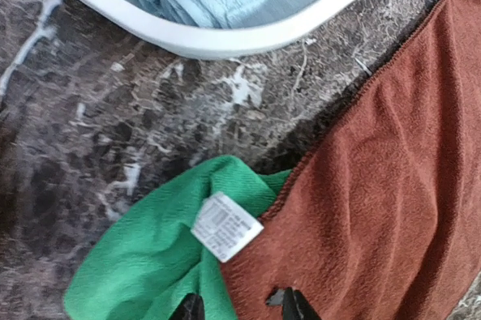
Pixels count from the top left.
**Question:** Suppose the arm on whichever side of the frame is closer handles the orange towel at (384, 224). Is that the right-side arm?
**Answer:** yes

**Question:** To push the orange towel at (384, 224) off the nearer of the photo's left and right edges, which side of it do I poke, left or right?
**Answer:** left

